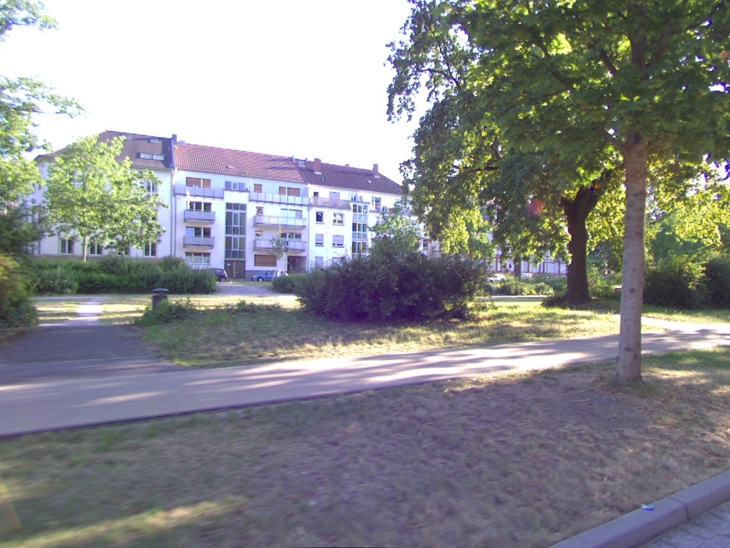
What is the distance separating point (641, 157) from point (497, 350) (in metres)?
3.56

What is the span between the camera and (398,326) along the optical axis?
30.6 ft

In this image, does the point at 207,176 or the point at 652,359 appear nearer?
the point at 652,359

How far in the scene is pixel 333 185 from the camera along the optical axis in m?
58.8

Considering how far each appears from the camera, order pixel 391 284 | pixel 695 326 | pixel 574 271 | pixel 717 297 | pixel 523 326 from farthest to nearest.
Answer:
pixel 717 297 → pixel 574 271 → pixel 695 326 → pixel 523 326 → pixel 391 284

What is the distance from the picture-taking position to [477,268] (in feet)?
34.4

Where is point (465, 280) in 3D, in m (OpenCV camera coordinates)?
(2.32, 0.14, 10.58)

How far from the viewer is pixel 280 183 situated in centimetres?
5538

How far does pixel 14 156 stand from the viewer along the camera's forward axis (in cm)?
2842

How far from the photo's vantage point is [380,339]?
27.0 ft

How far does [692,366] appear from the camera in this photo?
6.87 metres

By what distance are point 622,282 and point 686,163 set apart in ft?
5.92

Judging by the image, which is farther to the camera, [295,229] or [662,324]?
[295,229]

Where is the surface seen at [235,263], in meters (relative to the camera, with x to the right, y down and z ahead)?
(-15.32, -1.20, 52.22)

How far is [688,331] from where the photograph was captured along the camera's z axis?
11080mm

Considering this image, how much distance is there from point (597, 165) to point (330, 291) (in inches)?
218

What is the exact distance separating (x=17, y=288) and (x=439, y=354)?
7.66 metres

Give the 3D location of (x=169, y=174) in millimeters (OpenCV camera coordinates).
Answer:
(-21481, -10485, 48559)

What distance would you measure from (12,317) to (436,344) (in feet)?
25.1

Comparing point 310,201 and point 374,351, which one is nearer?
point 374,351

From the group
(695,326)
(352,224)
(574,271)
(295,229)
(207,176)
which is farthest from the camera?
(352,224)

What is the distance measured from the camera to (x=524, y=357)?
23.1 feet

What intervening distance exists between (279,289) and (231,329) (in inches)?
802
